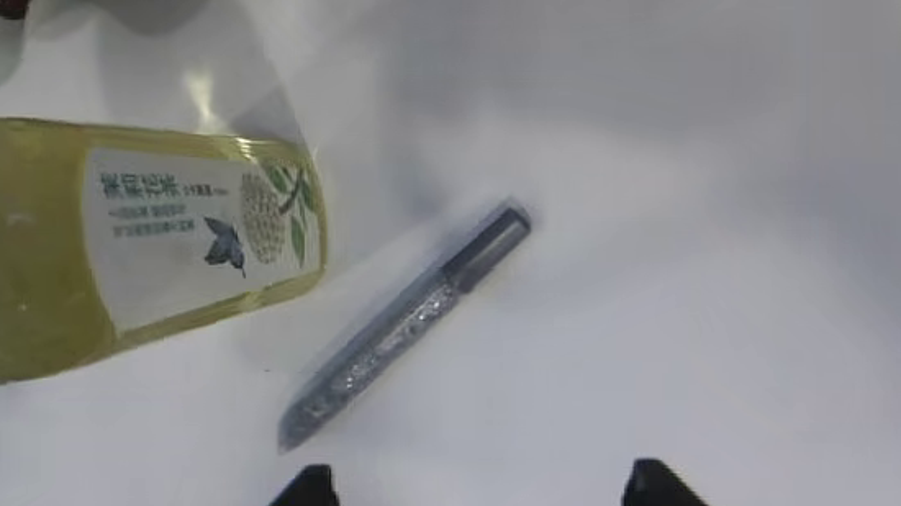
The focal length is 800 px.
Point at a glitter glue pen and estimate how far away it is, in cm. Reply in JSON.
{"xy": [405, 325], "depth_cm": 28.9}
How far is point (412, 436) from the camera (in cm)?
30.9
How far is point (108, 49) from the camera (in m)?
0.313
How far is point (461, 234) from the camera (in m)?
0.290
